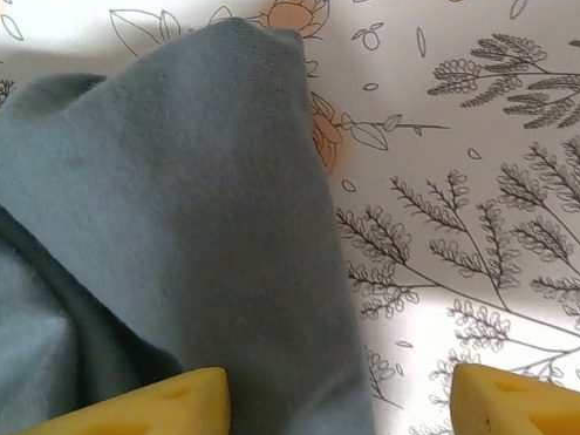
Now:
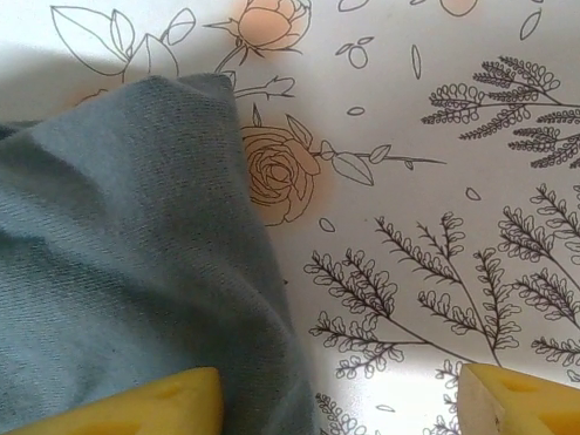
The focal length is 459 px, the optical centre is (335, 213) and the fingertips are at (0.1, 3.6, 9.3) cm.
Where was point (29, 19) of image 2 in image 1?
[92, 21]
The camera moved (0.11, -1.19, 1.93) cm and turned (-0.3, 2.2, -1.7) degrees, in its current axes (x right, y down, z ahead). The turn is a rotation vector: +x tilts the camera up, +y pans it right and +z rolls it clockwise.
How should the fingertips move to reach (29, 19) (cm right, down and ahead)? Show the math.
Match in image 1: (92, 21)
Lens distortion: small
Without the rotation = (92, 21) rotated by (0.3, -2.2, 1.7) degrees = (74, 6)
Shift in x = 74 − 29 = 45 px
Pixels from centre = 74 − 335 = -261 px
Depth = (focal length × move right − pixels from centre × move ahead) ÷ shift = (459 × 0.11 − (-261) × 1.93) ÷ 45 = (50.49 − (-503.73)) ÷ 45 = 554.22 ÷ 45 = 12.3 cm
Right of the camera = (x − centre x) × depth ÷ focal length = (29 − 335) × 12.3 ÷ 459 = -8.2 cm
Down from the camera = (y − centre y) × depth ÷ focal length = (19 − 213) × 12.3 ÷ 459 = -5.2 cm
Offset = (right, down, depth) − fingertips = (-8.2, -5.2, 12.3) − (0.1, 3.6, 9.3) = (-8.3, -8.8, 3.0) cm
Would closing now pinch that exact spot? no
